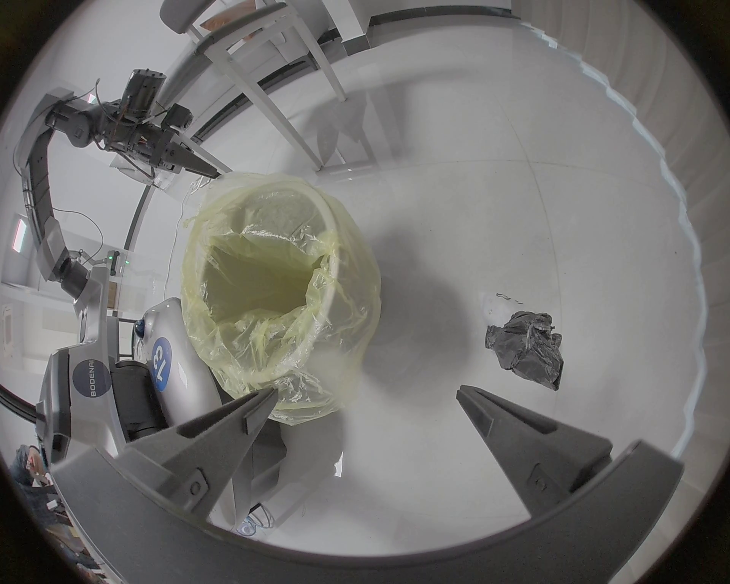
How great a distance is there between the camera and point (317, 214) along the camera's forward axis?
0.175 metres

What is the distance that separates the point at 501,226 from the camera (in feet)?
1.058

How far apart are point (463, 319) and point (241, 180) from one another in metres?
0.403

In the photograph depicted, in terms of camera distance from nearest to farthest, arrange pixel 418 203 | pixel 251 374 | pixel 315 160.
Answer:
1. pixel 251 374
2. pixel 418 203
3. pixel 315 160

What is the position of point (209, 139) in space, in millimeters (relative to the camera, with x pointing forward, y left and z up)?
(1089, 1275, 1267)

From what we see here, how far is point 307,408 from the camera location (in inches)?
6.57

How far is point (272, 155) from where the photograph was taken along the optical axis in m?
0.627

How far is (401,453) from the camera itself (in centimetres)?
32.0

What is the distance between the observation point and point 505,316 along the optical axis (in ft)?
0.805

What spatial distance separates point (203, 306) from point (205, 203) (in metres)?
0.137

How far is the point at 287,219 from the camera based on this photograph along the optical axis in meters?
0.185

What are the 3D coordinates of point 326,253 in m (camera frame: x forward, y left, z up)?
(0.163, 0.032, 0.034)

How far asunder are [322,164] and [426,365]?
591mm

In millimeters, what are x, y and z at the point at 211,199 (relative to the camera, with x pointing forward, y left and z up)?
(202, 198, 122)

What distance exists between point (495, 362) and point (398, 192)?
0.397 m

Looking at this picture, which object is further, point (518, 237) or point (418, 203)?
point (418, 203)

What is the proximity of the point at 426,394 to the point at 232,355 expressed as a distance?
1.041ft

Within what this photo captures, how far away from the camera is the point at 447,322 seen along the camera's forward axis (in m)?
0.335

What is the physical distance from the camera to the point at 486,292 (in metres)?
0.318

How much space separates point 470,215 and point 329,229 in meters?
0.319

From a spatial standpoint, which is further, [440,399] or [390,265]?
[390,265]

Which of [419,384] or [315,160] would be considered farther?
[315,160]

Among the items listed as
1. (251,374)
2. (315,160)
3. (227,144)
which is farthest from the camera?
(227,144)
